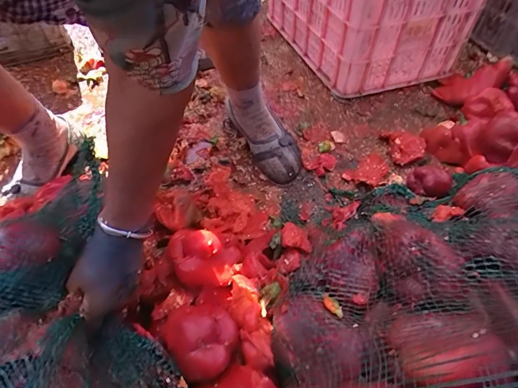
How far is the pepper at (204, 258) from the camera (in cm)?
48.1
